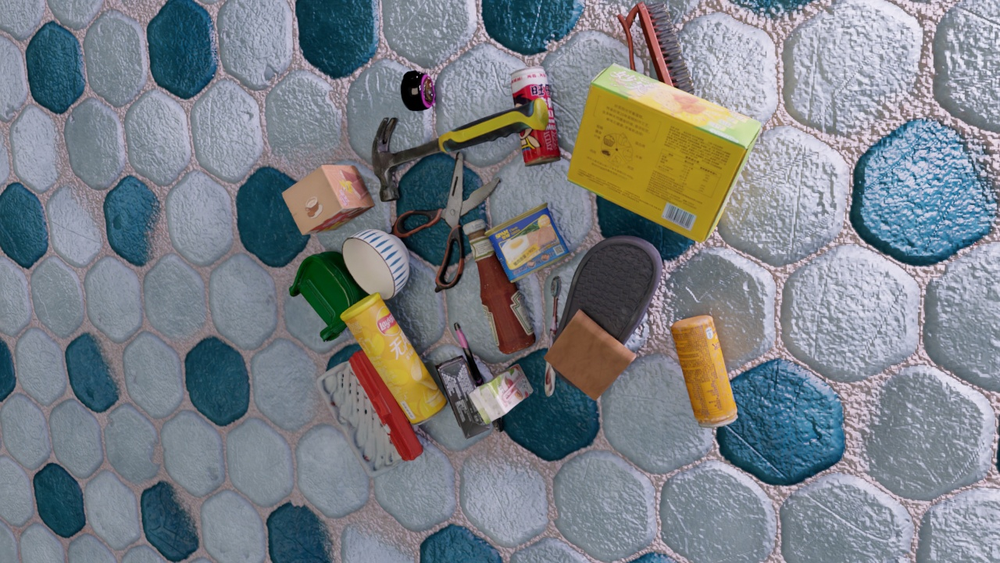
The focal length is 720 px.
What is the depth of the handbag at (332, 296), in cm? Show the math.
Opposite edges: (301, 262), (346, 327)
Real size across the view ~ 13.2 cm
Size in pixels = sqrt((346 - 301)**2 + (327 - 262)**2) = 79 px
Depth = focal length * real size / size in pixels = 720 * 13.2 / 79 = 120.3 cm
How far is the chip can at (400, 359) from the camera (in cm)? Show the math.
Opposite edges: (358, 301), (433, 415)
Real size across the view ~ 21.7 cm
Size in pixels = sqrt((433 - 358)**2 + (415 - 301)**2) = 136 px
Depth = focal length * real size / size in pixels = 720 * 21.7 / 136 = 114.9 cm
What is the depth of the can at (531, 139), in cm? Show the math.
Opposite edges: (527, 67), (543, 163)
Real size across the view ~ 14.0 cm
Size in pixels = sqrt((543 - 527)**2 + (163 - 67)**2) = 97 px
Depth = focal length * real size / size in pixels = 720 * 14.0 / 97 = 103.9 cm
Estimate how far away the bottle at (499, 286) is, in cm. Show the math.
Opposite edges: (472, 221), (521, 350)
Real size across the view ~ 20.8 cm
Size in pixels = sqrt((521 - 472)**2 + (350 - 221)**2) = 138 px
Depth = focal length * real size / size in pixels = 720 * 20.8 / 138 = 108.5 cm
